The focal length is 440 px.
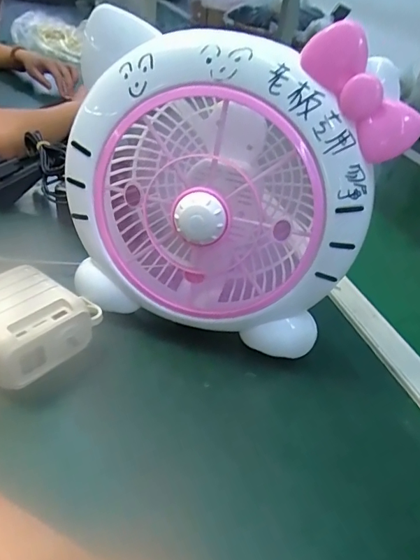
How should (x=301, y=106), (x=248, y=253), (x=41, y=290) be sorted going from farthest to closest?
1. (x=248, y=253)
2. (x=41, y=290)
3. (x=301, y=106)

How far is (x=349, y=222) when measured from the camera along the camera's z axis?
0.346 meters

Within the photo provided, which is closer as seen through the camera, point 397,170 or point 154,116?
point 154,116

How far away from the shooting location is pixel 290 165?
444mm

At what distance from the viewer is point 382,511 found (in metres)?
0.313

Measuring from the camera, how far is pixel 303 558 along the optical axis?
0.284 meters

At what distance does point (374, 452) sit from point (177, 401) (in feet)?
0.546

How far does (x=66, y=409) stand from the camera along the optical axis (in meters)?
0.354

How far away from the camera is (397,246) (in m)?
1.337

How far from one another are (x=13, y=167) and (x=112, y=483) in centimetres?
42.4

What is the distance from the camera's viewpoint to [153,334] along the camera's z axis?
16.96 inches

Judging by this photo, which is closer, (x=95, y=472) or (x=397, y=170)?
(x=95, y=472)

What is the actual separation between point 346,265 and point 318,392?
11.9 centimetres

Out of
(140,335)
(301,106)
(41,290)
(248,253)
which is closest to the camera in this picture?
(301,106)

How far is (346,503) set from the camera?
31.6cm

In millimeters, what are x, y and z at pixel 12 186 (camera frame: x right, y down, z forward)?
(-257, -121, 578)

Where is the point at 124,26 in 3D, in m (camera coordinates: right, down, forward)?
(-0.068, -0.201, 0.358)

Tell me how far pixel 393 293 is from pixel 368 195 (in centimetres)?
108.7

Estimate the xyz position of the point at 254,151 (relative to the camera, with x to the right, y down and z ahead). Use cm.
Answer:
(4.2, -12.3, 42.9)

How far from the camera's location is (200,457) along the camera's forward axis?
1.105 ft

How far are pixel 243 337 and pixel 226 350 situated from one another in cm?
2.3

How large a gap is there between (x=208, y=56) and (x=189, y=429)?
0.921ft
